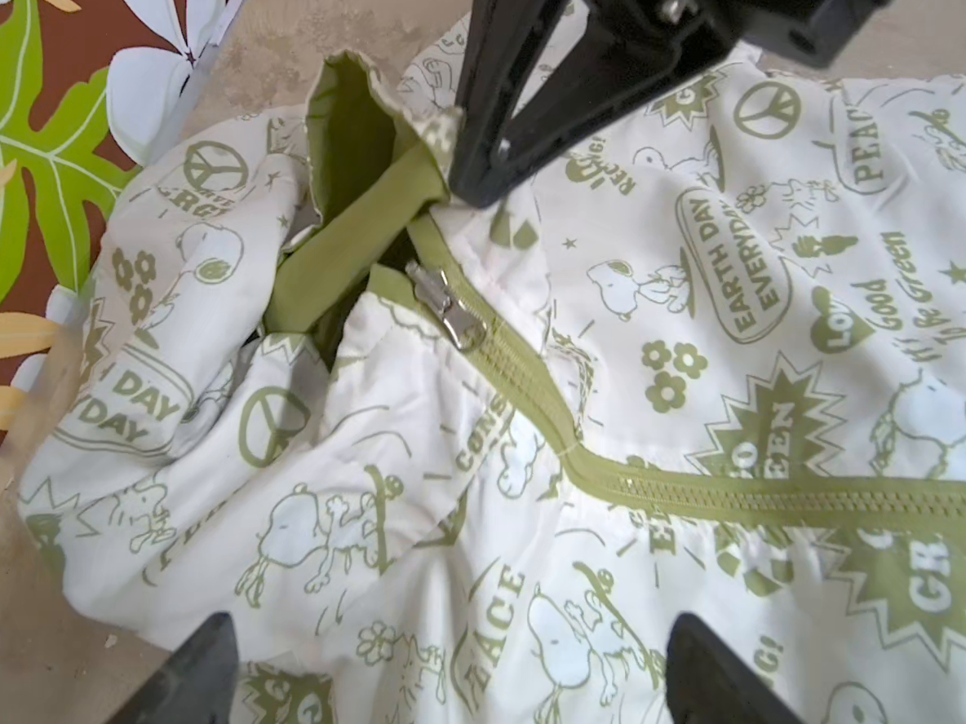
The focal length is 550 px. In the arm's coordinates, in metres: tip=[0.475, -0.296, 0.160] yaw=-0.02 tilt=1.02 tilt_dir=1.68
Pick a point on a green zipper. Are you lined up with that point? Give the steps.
Green zipper: at (953, 510)
Where the gripper would land if it went straight down: (513, 665)
Gap right in the picture ≈ 0.149 m
Gap up in the picture ≈ 0.041 m
Picture right, in the arm's axes = (cos(yaw), sin(yaw)) = (cos(-0.02), sin(-0.02)) = (1.000, -0.020)
Picture up, in the arm's axes = (-sin(yaw), cos(yaw)) = (0.020, 1.000)
Move = gap right × picture right + gap up × picture up = 0.149 × (1.000, -0.020) + 0.041 × (0.020, 1.000) = (0.150, 0.038) m
Goal = tip + move = (0.475, -0.296) + (0.150, 0.038) = (0.625, -0.258) m
Length of the move = √(0.150² + 0.038²) = 0.155 m
Lined up (within 0.02 m)? 0.155 ≥ 0.02, so no
